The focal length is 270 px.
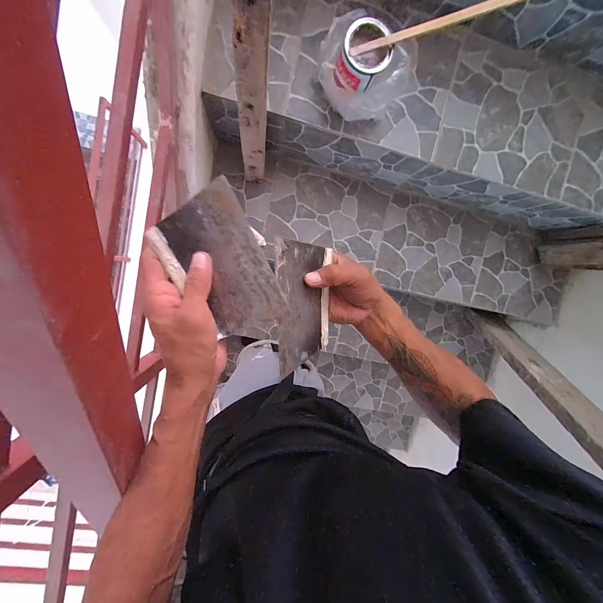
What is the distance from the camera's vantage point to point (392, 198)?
881 millimetres

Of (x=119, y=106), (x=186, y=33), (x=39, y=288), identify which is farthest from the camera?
(x=186, y=33)

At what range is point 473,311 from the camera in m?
1.14

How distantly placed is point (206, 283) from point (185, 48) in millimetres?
575

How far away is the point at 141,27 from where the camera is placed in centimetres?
41.6

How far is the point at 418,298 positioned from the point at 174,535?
3.610 ft

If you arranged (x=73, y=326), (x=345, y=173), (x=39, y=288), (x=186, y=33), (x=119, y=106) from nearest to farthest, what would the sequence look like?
(x=39, y=288) → (x=73, y=326) → (x=119, y=106) → (x=186, y=33) → (x=345, y=173)

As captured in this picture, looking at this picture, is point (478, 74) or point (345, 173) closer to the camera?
point (478, 74)

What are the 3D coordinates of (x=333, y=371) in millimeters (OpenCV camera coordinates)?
(163, 353, 1349)

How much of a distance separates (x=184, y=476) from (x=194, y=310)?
165 millimetres

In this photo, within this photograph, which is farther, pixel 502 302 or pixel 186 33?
pixel 502 302

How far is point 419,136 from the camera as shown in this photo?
2.156 ft

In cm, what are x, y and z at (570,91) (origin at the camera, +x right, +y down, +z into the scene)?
(66.2, -51.6, 65.4)

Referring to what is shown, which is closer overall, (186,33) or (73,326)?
(73,326)

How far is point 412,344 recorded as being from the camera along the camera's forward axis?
342mm

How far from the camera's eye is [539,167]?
691 mm

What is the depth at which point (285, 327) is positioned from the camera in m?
0.27

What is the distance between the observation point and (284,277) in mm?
261

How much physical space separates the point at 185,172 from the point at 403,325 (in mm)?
627

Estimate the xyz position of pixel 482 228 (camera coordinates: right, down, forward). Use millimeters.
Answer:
(617, -248, 908)

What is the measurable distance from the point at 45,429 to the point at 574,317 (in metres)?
1.42

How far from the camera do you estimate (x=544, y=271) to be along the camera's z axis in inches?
36.80

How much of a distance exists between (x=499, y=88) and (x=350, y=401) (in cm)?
129.0
